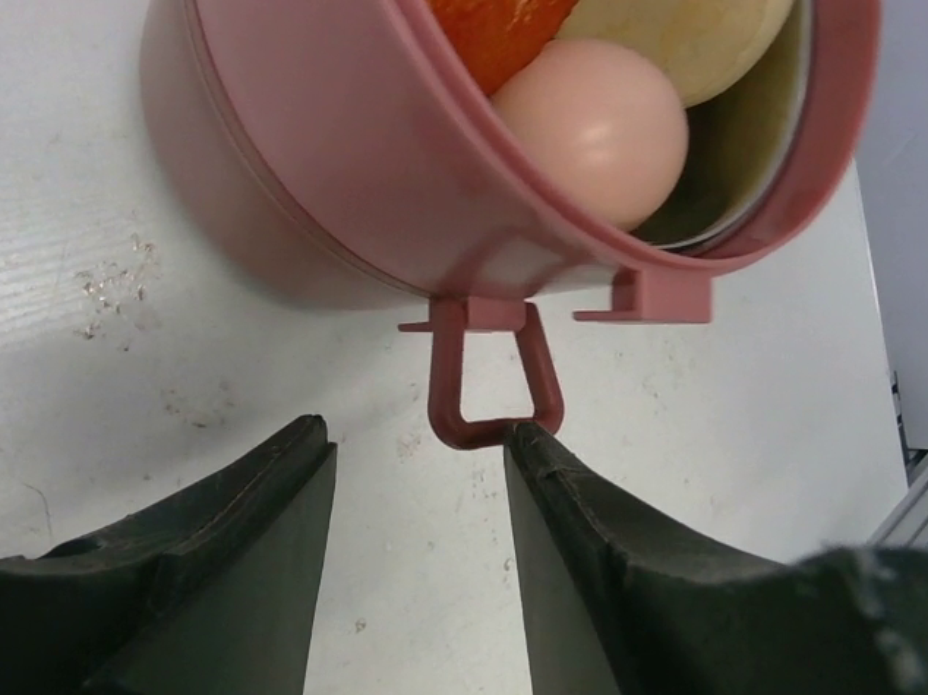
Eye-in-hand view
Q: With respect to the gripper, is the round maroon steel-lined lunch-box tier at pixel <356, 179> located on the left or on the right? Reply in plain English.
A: The side of the gripper that the round maroon steel-lined lunch-box tier at pixel <356, 179> is on is the left.
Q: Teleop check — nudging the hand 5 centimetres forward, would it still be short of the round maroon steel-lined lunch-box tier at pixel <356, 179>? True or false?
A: False.
